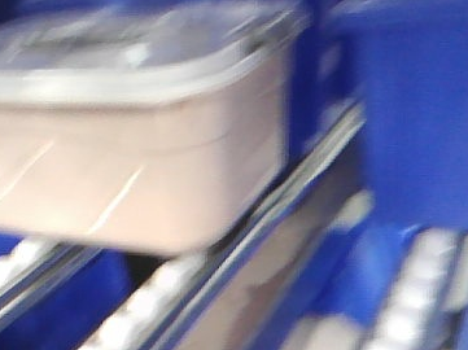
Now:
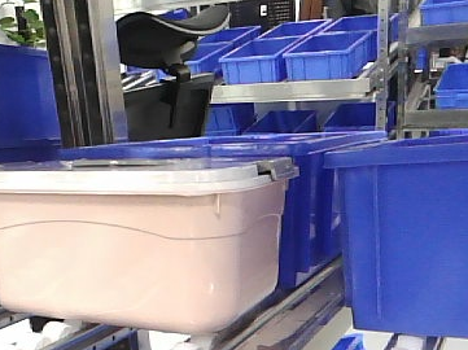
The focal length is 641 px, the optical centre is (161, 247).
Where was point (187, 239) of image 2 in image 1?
[158, 151]
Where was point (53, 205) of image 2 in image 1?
out of view
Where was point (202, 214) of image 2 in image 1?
[173, 121]
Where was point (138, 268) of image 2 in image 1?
[106, 187]
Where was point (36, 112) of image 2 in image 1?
out of view
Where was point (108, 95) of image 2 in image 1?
out of view
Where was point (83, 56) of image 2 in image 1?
out of view
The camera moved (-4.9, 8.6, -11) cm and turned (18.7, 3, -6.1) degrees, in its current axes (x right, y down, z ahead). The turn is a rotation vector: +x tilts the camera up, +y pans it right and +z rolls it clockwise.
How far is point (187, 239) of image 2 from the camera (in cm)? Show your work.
Match in image 1: (158, 151)
Lens distortion: small
With the camera's turn undone = (158, 151) rotated by (-18.7, -3, 6.1) degrees = (123, 360)
Shift in y = 360 - 239 = 121 px
Pixels from centre = 360 - 247 = 113 px
Depth = (focal length * move down - pixels from centre * move ahead) / shift = (641 * 8.6 - 113 * (-11)) / 121 = (5512.6 - (-1243)) / 121 = 6755.6 / 121 = 55.8 cm
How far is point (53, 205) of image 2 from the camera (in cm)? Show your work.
Match in image 1: out of view, so can't triangulate
Depth ~ 61.0 cm
